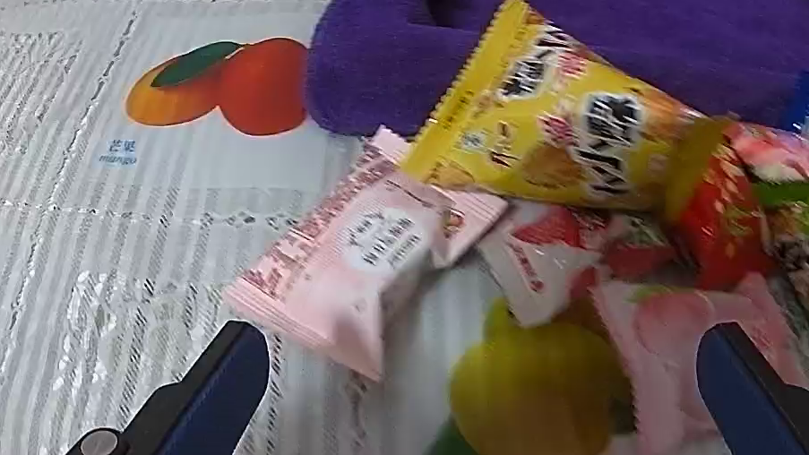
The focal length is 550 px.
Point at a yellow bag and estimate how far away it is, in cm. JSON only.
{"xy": [557, 126], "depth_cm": 14.4}
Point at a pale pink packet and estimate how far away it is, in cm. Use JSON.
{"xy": [360, 261], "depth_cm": 14.9}
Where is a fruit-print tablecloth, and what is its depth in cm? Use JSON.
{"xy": [47, 180], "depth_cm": 16.2}
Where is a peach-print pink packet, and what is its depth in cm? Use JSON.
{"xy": [683, 341], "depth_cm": 14.8}
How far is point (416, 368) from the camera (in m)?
0.151
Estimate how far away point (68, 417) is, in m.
0.118
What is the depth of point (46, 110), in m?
0.179
